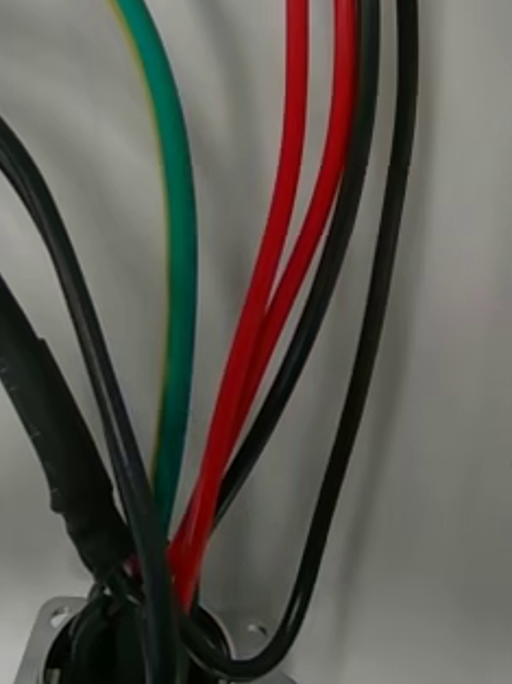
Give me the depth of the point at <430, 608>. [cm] 10 centimeters
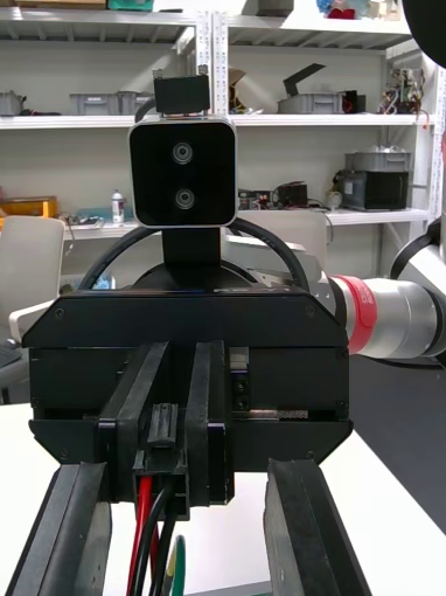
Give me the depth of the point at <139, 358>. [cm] 14 centimeters
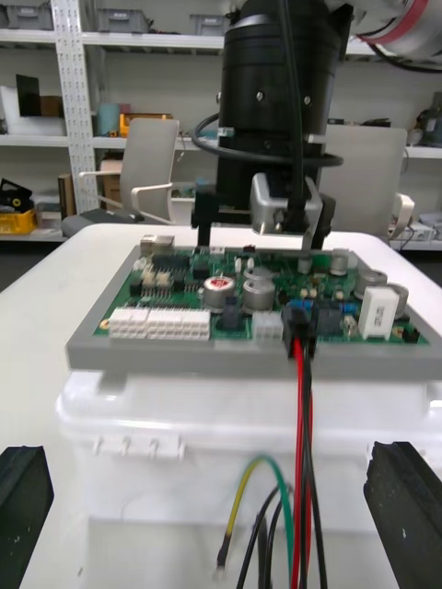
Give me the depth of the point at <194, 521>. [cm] 24 centimeters
